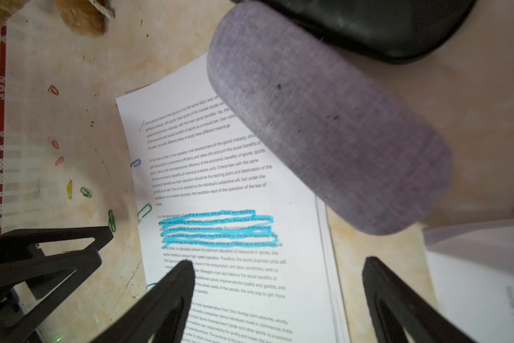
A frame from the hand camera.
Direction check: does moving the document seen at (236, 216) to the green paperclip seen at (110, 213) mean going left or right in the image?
left

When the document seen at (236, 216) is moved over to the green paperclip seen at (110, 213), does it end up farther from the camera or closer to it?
farther

